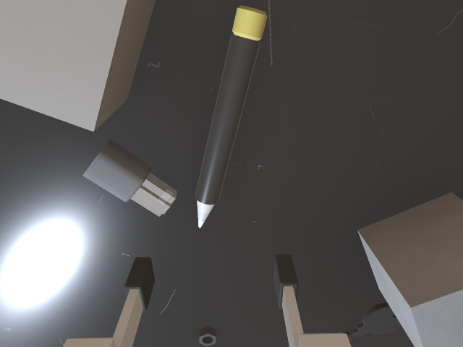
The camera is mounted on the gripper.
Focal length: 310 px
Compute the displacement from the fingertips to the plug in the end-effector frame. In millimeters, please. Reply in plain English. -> 32 mm left, 34 mm up and 12 mm forward in the gripper frame.
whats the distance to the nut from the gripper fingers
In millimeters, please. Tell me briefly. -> About 83 mm.
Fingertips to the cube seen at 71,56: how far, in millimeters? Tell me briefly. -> Looks like 89 mm.
